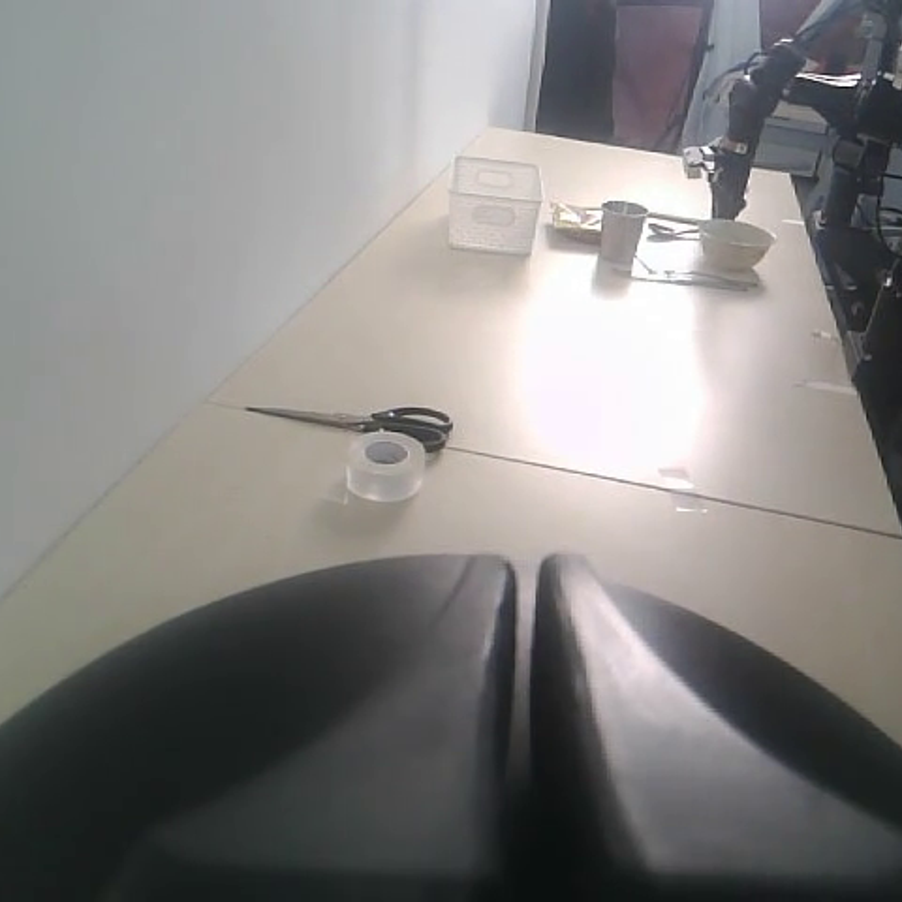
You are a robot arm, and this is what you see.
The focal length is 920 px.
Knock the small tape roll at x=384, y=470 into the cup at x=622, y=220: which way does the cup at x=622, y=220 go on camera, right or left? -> Right
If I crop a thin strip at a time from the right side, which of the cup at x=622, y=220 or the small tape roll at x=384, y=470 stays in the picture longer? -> The small tape roll
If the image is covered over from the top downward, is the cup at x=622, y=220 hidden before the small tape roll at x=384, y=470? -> Yes
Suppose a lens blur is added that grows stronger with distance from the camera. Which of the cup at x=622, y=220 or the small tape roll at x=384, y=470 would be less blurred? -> The small tape roll
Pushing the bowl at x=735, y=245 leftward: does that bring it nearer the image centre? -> Yes
